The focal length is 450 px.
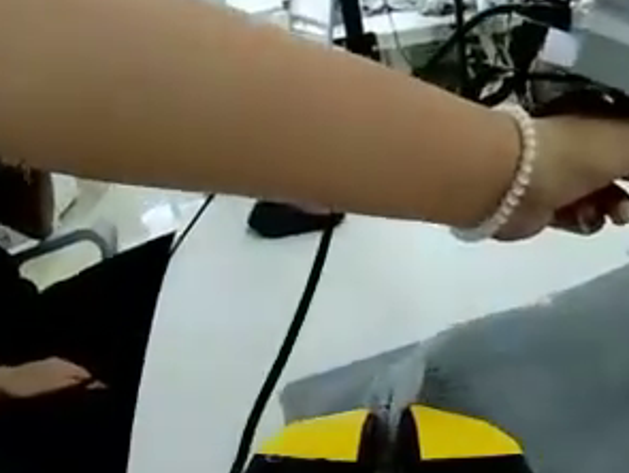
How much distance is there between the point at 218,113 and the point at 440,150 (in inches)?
2.96

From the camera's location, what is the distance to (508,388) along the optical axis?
0.217m

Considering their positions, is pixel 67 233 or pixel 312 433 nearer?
pixel 312 433

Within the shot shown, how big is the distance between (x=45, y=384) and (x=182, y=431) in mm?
381

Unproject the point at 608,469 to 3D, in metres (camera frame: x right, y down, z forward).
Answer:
(0.133, 0.114, 0.158)

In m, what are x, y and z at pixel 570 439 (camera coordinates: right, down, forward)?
(0.122, 0.104, 0.180)

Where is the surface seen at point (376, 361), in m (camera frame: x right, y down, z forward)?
(0.036, 0.076, 0.266)

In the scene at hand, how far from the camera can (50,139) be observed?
0.118 m

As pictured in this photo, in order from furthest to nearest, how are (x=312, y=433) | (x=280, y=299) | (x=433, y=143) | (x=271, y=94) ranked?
(x=280, y=299) > (x=433, y=143) > (x=271, y=94) > (x=312, y=433)

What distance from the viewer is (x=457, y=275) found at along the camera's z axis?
0.317 metres

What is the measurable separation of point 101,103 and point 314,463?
0.349 feet

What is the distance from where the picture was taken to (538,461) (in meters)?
0.177

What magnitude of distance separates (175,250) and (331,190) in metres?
0.341

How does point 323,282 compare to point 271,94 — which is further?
point 323,282

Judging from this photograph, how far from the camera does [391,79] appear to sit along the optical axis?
143 millimetres

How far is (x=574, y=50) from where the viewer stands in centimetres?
15.6

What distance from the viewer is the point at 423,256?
35.0cm

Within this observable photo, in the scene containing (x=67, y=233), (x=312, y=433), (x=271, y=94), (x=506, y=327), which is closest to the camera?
(x=312, y=433)

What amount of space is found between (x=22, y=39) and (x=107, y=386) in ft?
1.705

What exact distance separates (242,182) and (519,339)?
0.189 meters

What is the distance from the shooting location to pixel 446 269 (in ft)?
1.076

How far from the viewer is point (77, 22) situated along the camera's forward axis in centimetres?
10.2

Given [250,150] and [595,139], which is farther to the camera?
[595,139]
